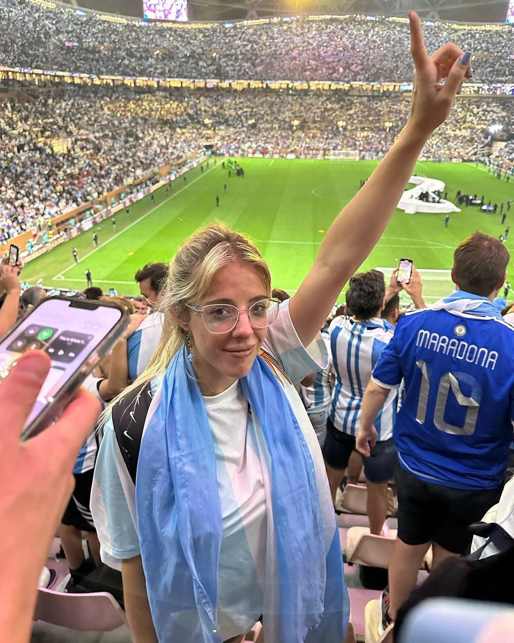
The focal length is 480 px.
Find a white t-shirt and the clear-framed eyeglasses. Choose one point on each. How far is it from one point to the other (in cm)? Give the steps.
White t-shirt: pixel (230, 483), depth ≈ 75.3 cm
Clear-framed eyeglasses: pixel (232, 313), depth ≈ 76.8 cm
Difference across the image ≈ 26.8 cm
Depth difference = 76.8 - 75.3 = 1.5 cm
Total distance = √(difference across the image² + depth difference²) = √(26.8² + 1.5²) = 26.8 cm
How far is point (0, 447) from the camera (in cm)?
35.5
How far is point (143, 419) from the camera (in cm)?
75.0
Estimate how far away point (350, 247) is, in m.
0.799
